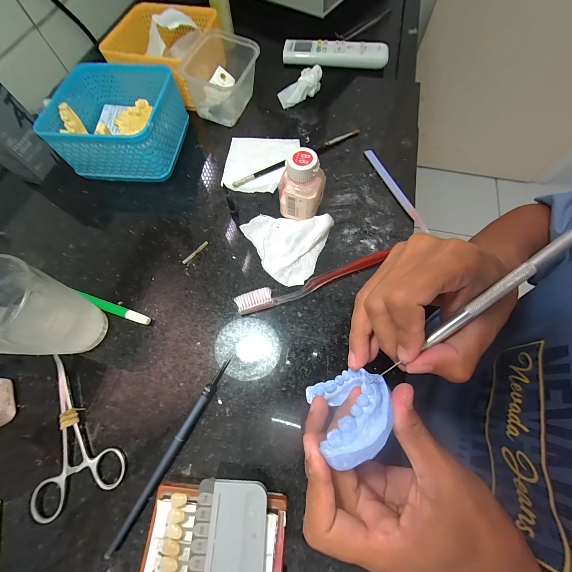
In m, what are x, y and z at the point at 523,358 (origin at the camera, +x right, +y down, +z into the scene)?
(0.234, 0.071, 0.246)

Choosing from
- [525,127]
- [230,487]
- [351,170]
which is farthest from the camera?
[525,127]

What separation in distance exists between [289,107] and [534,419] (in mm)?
454

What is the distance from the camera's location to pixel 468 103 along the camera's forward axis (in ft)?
3.296

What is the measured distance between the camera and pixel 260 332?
245 millimetres

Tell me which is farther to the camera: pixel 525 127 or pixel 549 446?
pixel 525 127

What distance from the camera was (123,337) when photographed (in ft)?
0.808

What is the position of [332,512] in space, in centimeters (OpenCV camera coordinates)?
(2.4, 11.9, 13.1)

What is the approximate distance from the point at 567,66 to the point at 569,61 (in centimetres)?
1.5

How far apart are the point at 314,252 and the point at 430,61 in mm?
995

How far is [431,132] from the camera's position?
42.95 inches

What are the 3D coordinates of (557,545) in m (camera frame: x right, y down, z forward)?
(0.196, 0.186, 0.180)

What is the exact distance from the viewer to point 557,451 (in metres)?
0.190

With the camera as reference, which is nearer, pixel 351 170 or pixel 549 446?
pixel 549 446

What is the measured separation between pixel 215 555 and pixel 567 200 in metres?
0.456

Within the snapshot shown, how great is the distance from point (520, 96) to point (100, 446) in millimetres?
1640

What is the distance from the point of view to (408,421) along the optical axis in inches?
5.94

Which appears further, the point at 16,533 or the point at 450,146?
the point at 450,146

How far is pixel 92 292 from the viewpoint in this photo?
26.5 cm

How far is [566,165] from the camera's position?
1.117 meters

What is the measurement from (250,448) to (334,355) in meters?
0.106

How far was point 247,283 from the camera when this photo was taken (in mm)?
265

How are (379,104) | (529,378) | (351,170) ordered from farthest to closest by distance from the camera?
(379,104) → (351,170) → (529,378)
